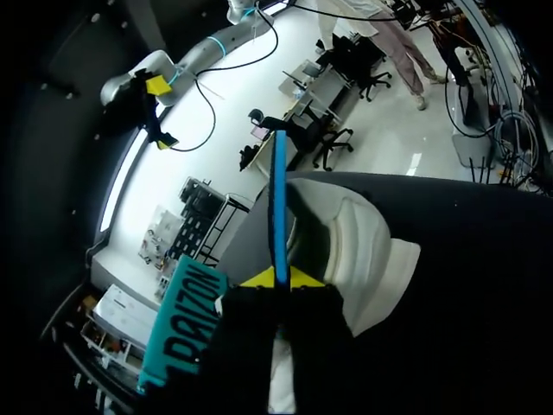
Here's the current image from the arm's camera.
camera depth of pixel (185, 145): 2.6 meters
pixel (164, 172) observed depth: 2.6 meters
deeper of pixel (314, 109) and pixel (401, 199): pixel (314, 109)
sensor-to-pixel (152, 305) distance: 2.4 meters
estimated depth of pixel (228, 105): 2.7 meters
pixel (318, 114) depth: 2.6 meters
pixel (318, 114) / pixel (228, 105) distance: 1.5 meters
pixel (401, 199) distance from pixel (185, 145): 3.2 meters
